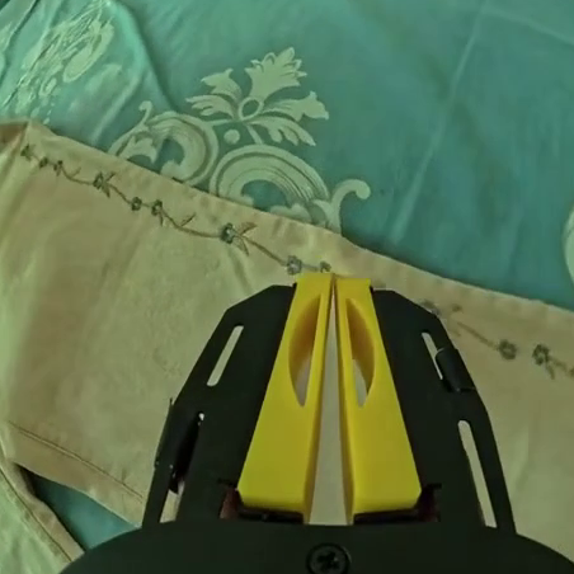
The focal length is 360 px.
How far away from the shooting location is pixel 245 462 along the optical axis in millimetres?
65

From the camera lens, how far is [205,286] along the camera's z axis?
23.5 cm

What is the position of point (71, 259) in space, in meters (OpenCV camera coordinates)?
(-0.181, -0.023, 0.271)

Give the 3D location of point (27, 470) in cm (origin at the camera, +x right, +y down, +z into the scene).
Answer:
(-22.1, 14.9, 23.2)

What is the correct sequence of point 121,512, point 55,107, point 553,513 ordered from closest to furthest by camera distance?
point 553,513 → point 121,512 → point 55,107

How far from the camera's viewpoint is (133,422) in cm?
21.9

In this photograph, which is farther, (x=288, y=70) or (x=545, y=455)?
(x=288, y=70)

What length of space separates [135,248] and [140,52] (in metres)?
0.234

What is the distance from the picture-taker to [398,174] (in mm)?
219

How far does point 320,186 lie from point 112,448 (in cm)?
22.8

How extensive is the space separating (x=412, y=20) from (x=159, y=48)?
25.0 centimetres

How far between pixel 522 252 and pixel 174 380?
0.767 ft

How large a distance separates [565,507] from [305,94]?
33.3 centimetres

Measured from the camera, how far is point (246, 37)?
0.286 meters

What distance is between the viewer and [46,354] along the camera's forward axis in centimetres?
25.2

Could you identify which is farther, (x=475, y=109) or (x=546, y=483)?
(x=475, y=109)

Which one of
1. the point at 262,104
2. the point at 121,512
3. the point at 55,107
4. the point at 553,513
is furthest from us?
the point at 55,107

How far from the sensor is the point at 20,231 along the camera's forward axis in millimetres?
301

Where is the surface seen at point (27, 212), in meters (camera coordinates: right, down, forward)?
(-0.264, -0.074, 0.306)

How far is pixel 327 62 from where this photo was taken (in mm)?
256

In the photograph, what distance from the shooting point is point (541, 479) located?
15.1 cm

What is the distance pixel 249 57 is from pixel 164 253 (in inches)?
7.31

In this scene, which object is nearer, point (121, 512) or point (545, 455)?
point (545, 455)
